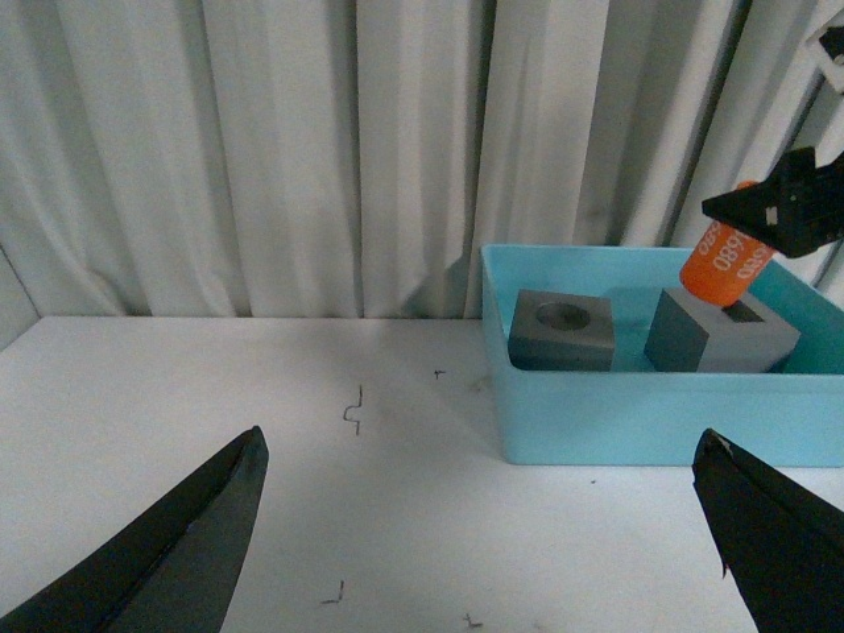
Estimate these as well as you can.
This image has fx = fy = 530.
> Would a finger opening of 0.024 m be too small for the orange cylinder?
yes
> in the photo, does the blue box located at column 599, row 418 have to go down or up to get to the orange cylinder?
up
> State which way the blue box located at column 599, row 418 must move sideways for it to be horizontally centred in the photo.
left
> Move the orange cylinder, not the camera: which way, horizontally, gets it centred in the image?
left
